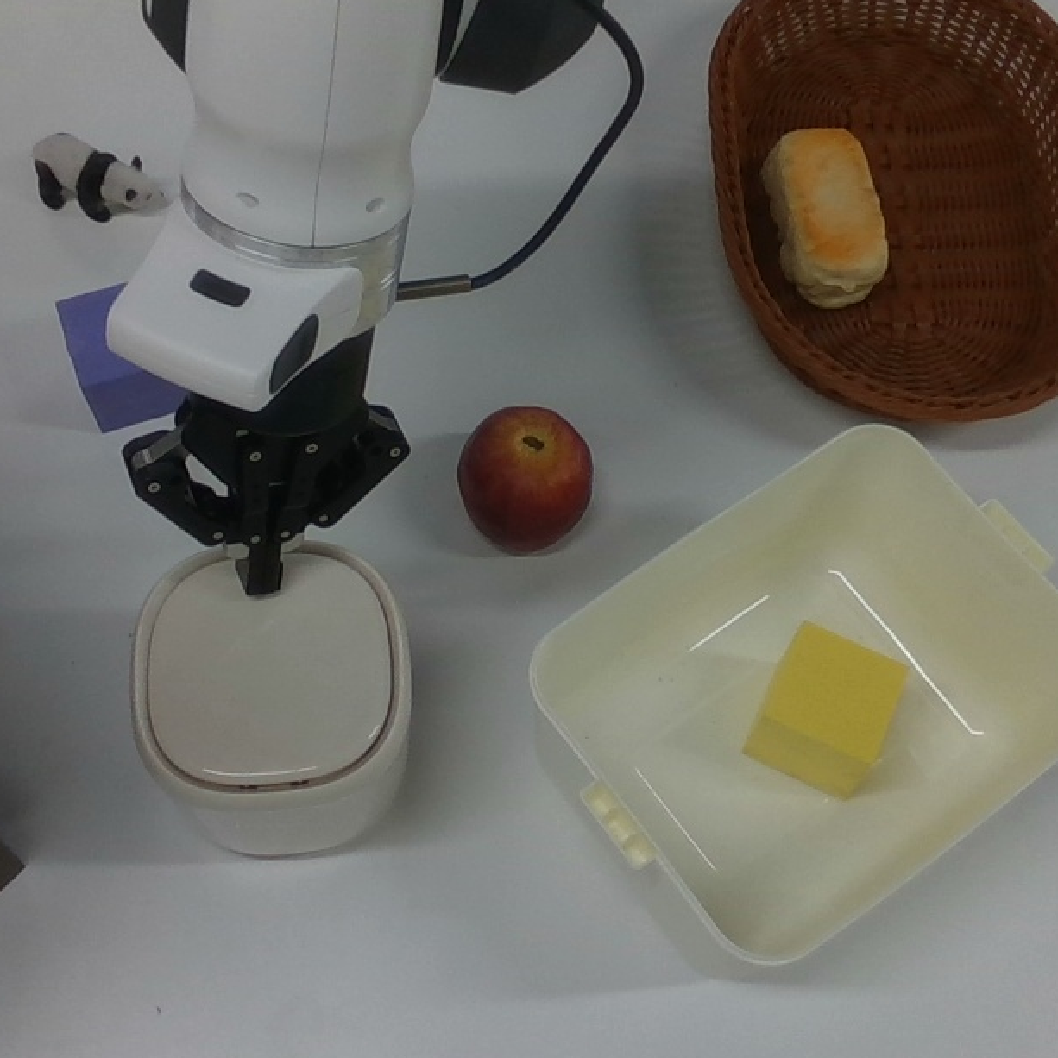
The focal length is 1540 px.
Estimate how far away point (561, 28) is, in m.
0.59
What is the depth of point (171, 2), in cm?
55.2
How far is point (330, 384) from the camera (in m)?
0.61
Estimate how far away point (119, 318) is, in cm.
54.4
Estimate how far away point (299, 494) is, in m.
0.68
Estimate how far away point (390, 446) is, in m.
0.69
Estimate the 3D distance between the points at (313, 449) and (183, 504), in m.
0.06
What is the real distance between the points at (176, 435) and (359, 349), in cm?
9.6
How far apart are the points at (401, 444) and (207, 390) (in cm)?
16.2
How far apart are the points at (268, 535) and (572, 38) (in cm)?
26.1
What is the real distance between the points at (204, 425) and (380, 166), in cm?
15.3
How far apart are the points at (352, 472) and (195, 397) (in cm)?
9.3
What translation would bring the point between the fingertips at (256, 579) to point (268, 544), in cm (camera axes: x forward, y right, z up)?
-3.0, 1.0, 1.7
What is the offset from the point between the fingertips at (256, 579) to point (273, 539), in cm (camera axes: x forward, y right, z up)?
-2.8, 1.2, 2.0
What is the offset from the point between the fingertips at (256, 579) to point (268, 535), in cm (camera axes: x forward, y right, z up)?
-2.9, 1.0, 2.1
